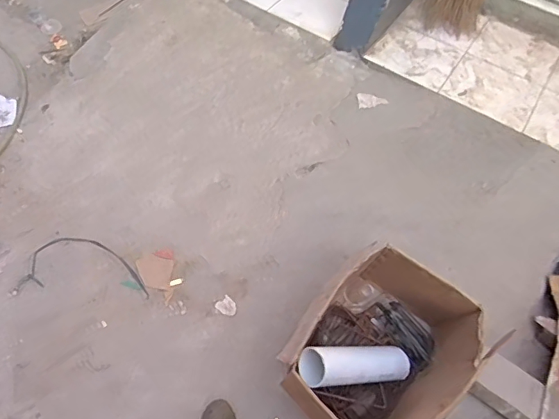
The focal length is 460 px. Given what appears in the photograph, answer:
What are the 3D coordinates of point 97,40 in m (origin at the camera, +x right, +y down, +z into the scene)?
(-0.791, -0.733, 1.840)

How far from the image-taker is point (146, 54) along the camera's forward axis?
1.81 m

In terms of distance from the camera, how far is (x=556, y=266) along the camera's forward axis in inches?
64.98

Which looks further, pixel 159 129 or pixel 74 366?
pixel 159 129

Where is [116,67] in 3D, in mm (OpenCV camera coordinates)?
(-684, -595, 1797)

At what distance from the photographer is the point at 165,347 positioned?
54.04 inches

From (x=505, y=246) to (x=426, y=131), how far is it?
0.47m

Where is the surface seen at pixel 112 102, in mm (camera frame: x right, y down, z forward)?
(-680, -434, 1743)

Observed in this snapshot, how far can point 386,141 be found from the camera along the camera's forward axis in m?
1.77

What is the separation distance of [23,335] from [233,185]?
85.7 cm

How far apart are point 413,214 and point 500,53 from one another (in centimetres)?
86.5

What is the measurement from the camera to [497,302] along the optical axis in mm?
1531

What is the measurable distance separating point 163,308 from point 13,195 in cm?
71.6

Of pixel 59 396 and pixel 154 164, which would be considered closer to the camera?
pixel 59 396

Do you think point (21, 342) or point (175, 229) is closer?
point (21, 342)

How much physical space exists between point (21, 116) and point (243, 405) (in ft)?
4.58

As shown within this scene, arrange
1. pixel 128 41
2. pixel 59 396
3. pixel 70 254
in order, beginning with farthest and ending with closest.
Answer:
pixel 128 41 → pixel 70 254 → pixel 59 396

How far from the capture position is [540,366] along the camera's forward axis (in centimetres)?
149.2

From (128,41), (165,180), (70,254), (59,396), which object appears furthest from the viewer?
(128,41)

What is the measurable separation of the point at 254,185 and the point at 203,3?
2.926 feet

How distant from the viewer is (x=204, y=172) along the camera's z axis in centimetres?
169.0

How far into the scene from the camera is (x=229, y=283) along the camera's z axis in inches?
58.88

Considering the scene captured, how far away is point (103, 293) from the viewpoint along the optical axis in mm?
1435
